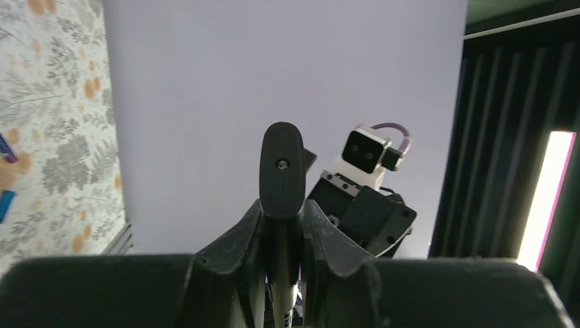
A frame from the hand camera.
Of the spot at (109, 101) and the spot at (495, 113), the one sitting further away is the spot at (495, 113).
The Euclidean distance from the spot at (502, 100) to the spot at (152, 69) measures 223 cm.
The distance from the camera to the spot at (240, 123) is 80 cm.
